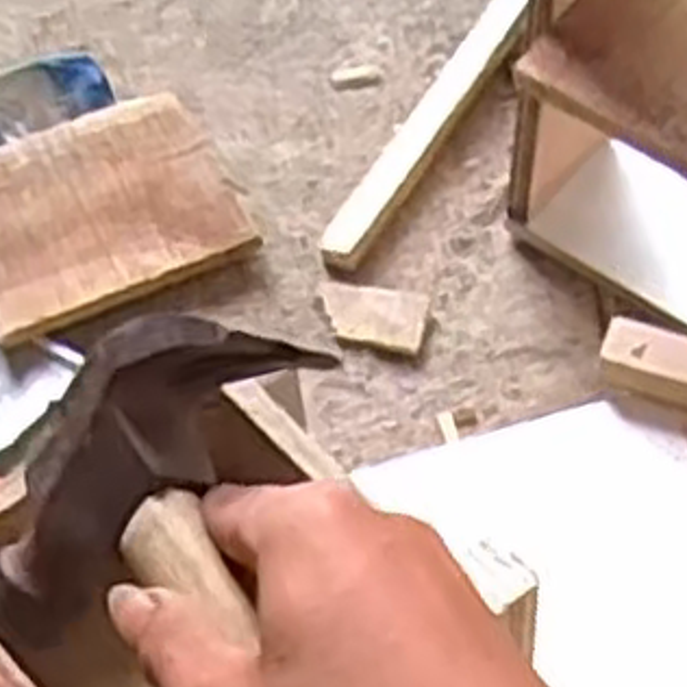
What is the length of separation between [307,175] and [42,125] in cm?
18.5

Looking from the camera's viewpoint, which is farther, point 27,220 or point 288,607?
point 27,220

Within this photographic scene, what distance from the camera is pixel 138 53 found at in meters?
1.101

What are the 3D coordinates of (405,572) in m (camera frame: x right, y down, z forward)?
(0.014, 0.051, 0.316)

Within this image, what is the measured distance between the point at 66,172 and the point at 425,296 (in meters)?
0.255

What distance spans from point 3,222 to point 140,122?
119 millimetres

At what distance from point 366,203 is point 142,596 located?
64.4 cm

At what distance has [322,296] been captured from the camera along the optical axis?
0.969 meters

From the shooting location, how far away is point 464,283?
0.975 meters

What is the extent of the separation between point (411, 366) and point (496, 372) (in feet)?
0.181

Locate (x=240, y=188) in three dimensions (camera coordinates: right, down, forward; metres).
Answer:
(-0.069, -0.104, 1.015)

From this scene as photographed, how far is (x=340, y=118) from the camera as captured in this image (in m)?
1.057

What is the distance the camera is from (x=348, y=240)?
0.977 metres

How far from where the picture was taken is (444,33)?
110.0 centimetres

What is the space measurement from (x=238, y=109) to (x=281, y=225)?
0.107 metres

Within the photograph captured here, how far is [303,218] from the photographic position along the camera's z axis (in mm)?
1006

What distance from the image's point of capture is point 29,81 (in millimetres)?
1050

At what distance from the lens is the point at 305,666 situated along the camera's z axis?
0.303m

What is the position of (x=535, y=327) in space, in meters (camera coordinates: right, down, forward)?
(0.128, -0.011, 0.955)
